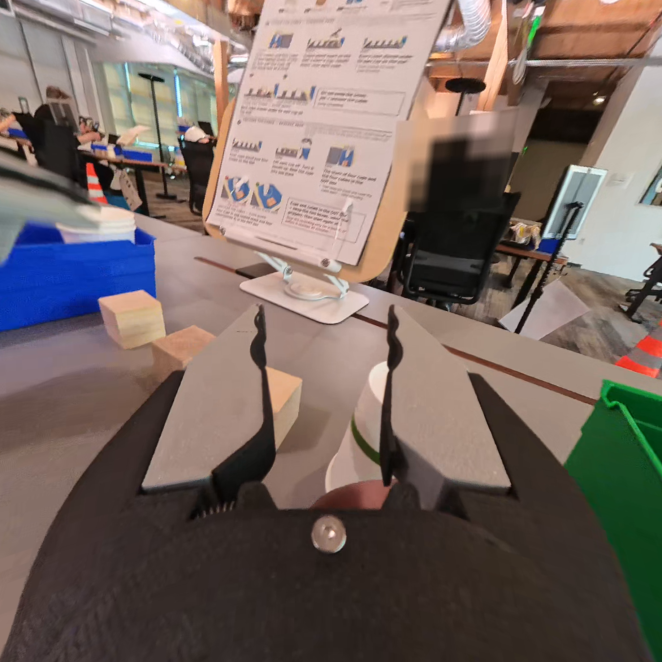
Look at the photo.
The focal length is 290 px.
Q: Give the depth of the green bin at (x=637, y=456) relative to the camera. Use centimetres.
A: 18.8 centimeters, roughly.
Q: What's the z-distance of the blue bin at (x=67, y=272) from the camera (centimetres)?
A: 36.2 centimeters or so.
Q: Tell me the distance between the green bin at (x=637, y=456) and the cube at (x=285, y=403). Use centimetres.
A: About 24.2 centimeters.
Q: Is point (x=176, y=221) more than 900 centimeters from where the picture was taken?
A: no
